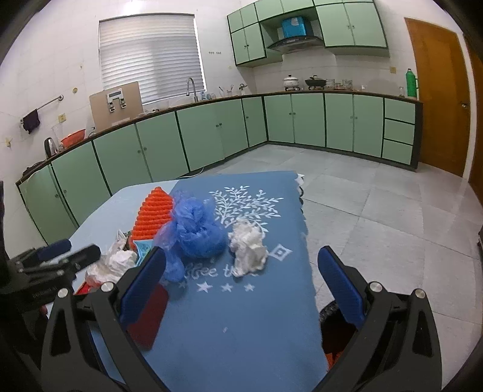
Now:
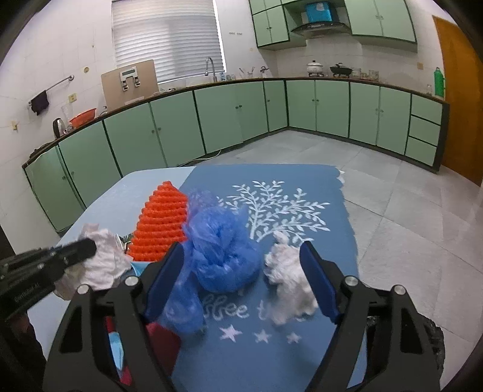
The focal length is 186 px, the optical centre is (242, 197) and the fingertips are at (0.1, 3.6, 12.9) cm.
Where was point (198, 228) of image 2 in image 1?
[179, 210]
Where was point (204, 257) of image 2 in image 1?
[184, 228]
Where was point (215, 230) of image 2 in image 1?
[190, 210]
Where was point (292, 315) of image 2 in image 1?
[247, 270]
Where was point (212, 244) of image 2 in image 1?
[188, 219]
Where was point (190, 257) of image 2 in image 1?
[175, 231]
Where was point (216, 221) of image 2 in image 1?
[191, 205]
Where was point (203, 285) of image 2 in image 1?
[183, 248]
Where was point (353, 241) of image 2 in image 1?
[302, 223]
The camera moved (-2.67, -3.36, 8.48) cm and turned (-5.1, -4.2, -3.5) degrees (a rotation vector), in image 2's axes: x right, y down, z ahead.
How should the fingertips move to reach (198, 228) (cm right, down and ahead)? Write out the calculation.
Match in image 1: (179, 210)
Lens distortion: small
With the camera's turn undone = (179, 210) rotated by (5.1, 4.2, 3.5) degrees = (194, 190)
Parallax in y = 190 - 228 = -38 px
Pixels from centre = 190 - 197 = -7 px
Depth = (focal length × move down - pixels from centre × move ahead) / parallax = (186 × (-3.36) - (-7) × 8.48) / (-38) = (-624.96 - (-59.36)) / (-38) = -565.6 / (-38) = 14.9 cm
Right of the camera ≈ -3.7 cm
Down from the camera ≈ 2.5 cm
Offset = (right, down, depth) - fingertips = (-3.7, 2.5, 14.9) - (0.1, 3.6, 12.9) = (-3.8, -1.1, 2.0) cm
Between the fingers? no
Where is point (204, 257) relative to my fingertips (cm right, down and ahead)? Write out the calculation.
Match in image 1: (184, 228)
Lens distortion: small
With the camera's turn undone = (184, 228) rotated by (5.1, 4.2, 3.5) degrees = (198, 208)
Parallax in y = 208 - 257 = -49 px
Pixels from centre = 208 - 197 = 11 px
Depth = (focal length × move down - pixels from centre × move ahead) / parallax = (186 × (-3.36) - 11 × 8.48) / (-49) = (-624.96 - 93.28) / (-49) = -718.24 / (-49) = 14.7 cm
Right of the camera ≈ -3.1 cm
Down from the camera ≈ 5.1 cm
Offset = (right, down, depth) - fingertips = (-3.1, 5.1, 14.7) - (0.1, 3.6, 12.9) = (-3.2, 1.5, 1.8) cm
Between the fingers? no
